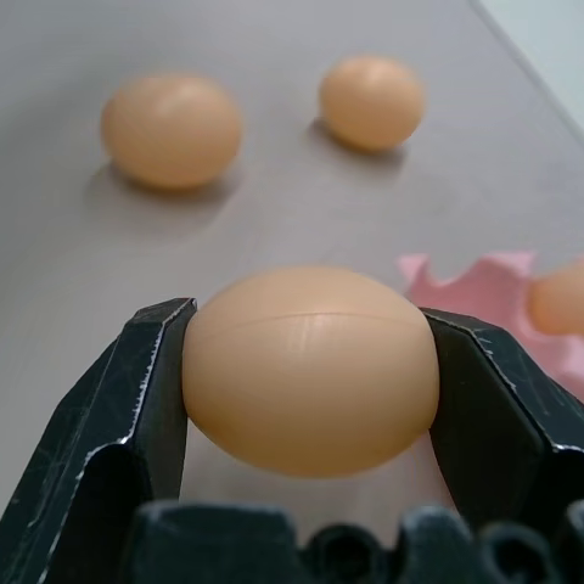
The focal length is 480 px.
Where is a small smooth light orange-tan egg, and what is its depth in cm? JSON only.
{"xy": [309, 366], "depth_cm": 7.5}
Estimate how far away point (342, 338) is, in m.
0.077
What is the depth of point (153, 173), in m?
0.158
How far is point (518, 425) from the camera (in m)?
0.063
